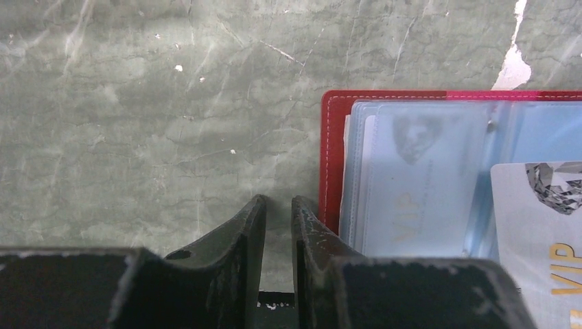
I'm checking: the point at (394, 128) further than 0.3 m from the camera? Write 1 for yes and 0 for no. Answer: 0
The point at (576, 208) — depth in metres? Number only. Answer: 0.113
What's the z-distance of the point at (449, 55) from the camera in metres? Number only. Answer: 0.134
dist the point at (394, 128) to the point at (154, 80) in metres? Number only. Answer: 0.110
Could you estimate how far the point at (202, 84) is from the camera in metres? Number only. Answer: 0.135
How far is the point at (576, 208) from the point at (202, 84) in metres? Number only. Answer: 0.161
